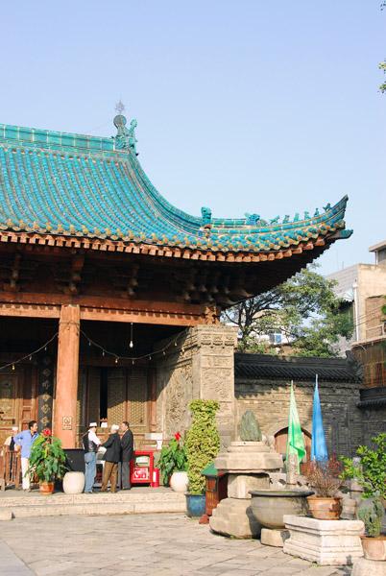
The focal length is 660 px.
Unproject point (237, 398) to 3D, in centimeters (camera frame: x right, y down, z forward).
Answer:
(126, 312, 1855)

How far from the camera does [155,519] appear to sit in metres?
10.9

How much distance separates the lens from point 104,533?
30.7 feet

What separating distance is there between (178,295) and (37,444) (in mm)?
4617

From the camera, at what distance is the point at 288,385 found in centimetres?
1928

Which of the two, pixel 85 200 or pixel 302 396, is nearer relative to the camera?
pixel 85 200

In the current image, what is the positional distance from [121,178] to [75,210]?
9.63 ft

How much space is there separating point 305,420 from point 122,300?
751 cm

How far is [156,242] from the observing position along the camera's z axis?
509 inches

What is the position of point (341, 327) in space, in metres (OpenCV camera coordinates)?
(6.38, 1.72, 28.38)

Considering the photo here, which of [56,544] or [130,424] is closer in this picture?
[56,544]

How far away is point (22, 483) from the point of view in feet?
44.1

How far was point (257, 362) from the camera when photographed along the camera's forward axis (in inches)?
760

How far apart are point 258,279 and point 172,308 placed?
2260 millimetres

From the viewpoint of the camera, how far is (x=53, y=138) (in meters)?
18.4

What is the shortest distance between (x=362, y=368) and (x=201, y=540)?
12918 millimetres

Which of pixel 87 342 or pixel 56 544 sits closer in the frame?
pixel 56 544

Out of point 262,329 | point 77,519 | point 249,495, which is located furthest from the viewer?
point 262,329

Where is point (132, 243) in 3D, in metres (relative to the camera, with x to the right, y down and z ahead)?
(-1.18, -0.86, 12.77)

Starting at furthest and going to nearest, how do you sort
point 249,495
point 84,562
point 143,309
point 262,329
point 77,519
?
point 262,329 → point 143,309 → point 77,519 → point 249,495 → point 84,562

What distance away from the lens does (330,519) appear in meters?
7.29

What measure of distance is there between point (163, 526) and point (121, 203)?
8.84m

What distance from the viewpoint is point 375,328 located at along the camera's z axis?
36438 mm
